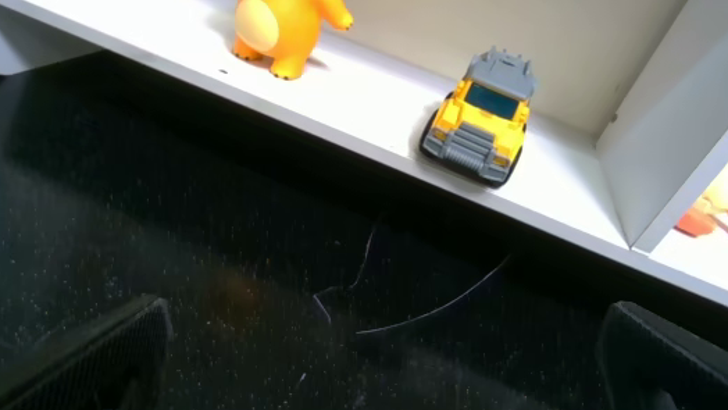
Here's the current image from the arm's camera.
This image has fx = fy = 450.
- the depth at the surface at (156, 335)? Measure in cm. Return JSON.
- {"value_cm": 9.6}
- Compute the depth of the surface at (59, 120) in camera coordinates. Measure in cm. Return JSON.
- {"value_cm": 38.3}
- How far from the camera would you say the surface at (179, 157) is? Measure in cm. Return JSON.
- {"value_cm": 39.1}
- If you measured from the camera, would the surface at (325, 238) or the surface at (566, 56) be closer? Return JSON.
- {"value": "surface at (325, 238)"}
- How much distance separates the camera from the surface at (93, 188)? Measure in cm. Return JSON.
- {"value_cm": 33.0}
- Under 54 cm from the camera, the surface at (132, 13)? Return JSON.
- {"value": true}
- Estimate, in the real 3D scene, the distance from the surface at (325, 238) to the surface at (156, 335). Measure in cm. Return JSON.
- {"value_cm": 26.8}
